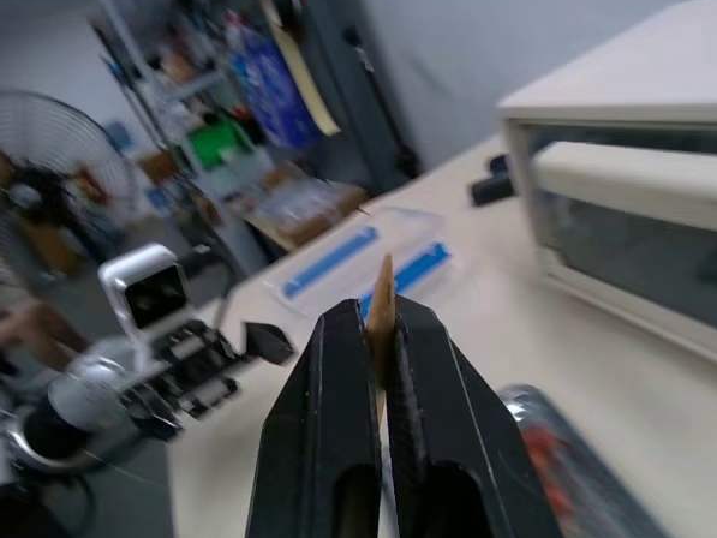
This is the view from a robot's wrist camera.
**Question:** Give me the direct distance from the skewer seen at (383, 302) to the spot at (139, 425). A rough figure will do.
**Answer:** 28 cm

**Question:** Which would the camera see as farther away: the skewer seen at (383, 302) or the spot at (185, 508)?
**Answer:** the spot at (185, 508)

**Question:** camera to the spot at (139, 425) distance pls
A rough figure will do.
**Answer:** 30 cm

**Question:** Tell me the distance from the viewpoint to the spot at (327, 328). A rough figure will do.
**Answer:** 8 cm

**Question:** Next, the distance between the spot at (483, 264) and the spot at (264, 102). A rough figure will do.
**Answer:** 96 cm

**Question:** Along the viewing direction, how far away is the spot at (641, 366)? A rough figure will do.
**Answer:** 34 cm

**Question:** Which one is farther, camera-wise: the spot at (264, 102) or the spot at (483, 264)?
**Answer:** the spot at (264, 102)

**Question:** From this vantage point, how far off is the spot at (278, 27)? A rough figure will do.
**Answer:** 110 cm

